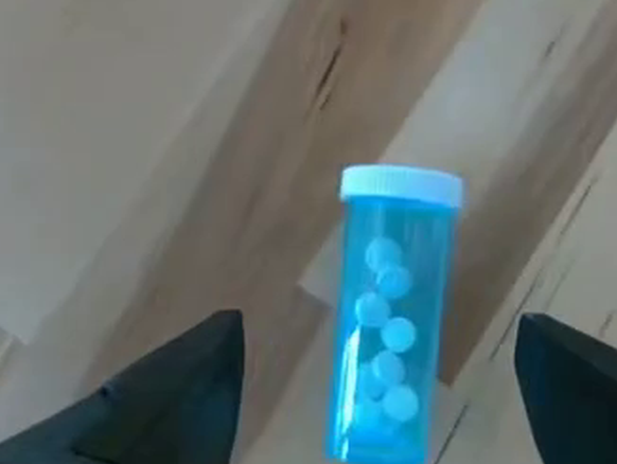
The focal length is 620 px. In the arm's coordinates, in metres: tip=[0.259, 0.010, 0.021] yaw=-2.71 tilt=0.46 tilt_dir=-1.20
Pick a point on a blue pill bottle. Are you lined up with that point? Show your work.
Blue pill bottle: at (387, 317)
Going straight down, the gripper lands at: (380, 335)
Error right in the image: about 0.002 m
Error up in the image: about 0.004 m
Image right, in the arm's axes = (cos(yaw), sin(yaw)) = (cos(-2.71), sin(-2.71)) = (-0.908, -0.418)
Image up, in the arm's axes = (-sin(yaw), cos(yaw)) = (0.418, -0.908)
Move = error right * image right + error up * image up = 0.002 * (-0.908, -0.418) + 0.004 * (0.418, -0.908) = (0.000, -0.004) m
Goal = tip + move = (0.259, 0.010) + (0.000, -0.004) = (0.259, 0.006) m
Distance to move = sqrt(0.000^2 + (-0.004)^2) = 0.004 m
Lined up (within 0.02 m)? 0.004 < 0.02, so yes
